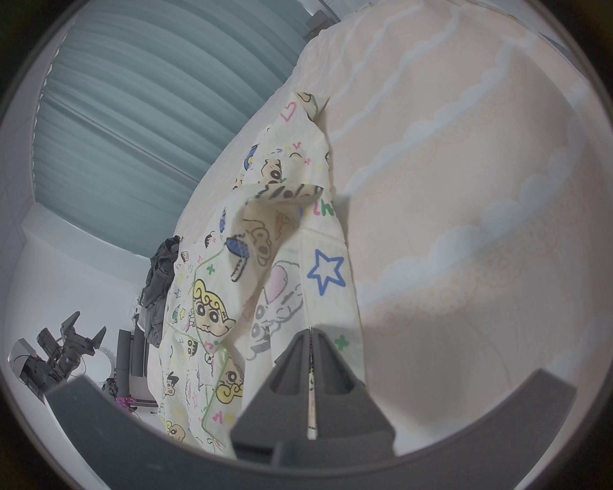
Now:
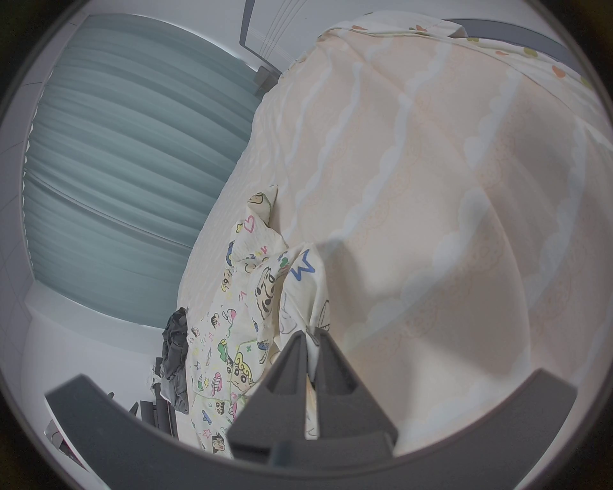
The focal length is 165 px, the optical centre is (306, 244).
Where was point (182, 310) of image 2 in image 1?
[176, 238]
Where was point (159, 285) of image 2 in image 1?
[160, 216]
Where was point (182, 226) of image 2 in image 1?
[196, 159]
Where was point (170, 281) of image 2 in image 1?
[172, 214]
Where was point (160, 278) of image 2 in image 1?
[163, 208]
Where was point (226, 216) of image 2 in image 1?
[249, 140]
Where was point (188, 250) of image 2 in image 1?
[197, 185]
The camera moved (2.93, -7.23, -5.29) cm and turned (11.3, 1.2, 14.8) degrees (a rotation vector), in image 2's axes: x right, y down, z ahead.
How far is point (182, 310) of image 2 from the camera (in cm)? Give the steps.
Match in image 1: (176, 238)
Lens distortion: too large to triangulate
Depth ~ 65.0 cm
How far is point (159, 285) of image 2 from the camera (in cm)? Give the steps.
Match in image 1: (160, 216)
Lens distortion: too large to triangulate
Depth ~ 158.0 cm
